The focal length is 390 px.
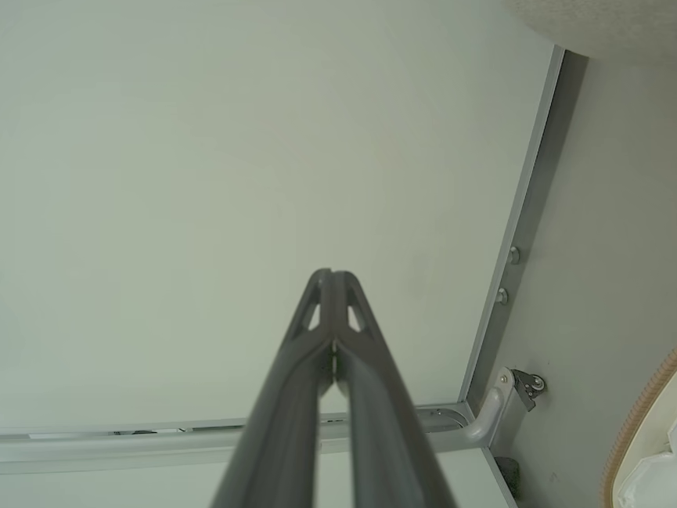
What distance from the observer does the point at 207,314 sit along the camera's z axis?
739 mm

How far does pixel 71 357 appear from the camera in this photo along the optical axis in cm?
74.0

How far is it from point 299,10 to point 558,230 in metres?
0.574

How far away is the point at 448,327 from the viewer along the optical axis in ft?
2.743

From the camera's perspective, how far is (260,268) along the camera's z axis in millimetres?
710

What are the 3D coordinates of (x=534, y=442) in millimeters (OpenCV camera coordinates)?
(396, 383, 787)

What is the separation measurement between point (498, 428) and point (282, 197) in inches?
29.08

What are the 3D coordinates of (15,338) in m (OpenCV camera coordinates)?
(-0.628, 0.165, 0.699)

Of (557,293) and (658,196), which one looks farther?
(557,293)

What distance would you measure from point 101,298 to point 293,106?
0.495 meters

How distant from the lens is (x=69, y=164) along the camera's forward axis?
57.2 cm

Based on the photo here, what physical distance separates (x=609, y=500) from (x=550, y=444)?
1.147ft

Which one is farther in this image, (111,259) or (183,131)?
(111,259)

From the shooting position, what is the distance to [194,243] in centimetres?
66.7

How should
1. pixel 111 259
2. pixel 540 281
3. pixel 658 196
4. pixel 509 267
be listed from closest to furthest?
pixel 658 196 → pixel 111 259 → pixel 540 281 → pixel 509 267

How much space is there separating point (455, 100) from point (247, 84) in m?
0.323

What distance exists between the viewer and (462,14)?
1.803 ft

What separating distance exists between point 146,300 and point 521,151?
2.376 feet

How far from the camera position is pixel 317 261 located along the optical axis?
0.716 meters

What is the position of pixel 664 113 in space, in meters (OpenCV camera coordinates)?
(0.423, -0.183, 0.496)

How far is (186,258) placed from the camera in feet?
2.223

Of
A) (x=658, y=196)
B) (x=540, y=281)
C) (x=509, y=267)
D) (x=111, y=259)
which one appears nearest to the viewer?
(x=658, y=196)

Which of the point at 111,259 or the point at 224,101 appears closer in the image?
the point at 224,101
